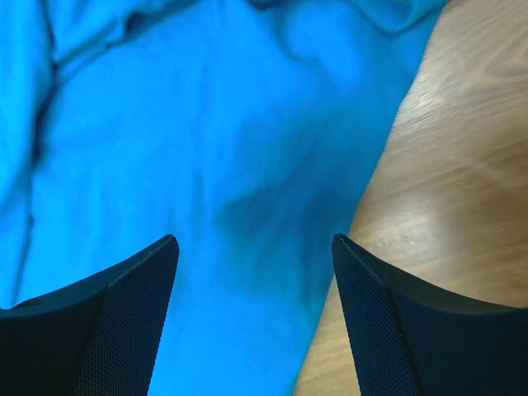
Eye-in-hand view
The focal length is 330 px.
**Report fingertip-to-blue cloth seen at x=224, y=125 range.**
6.9 cm

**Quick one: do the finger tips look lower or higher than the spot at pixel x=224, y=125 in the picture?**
lower

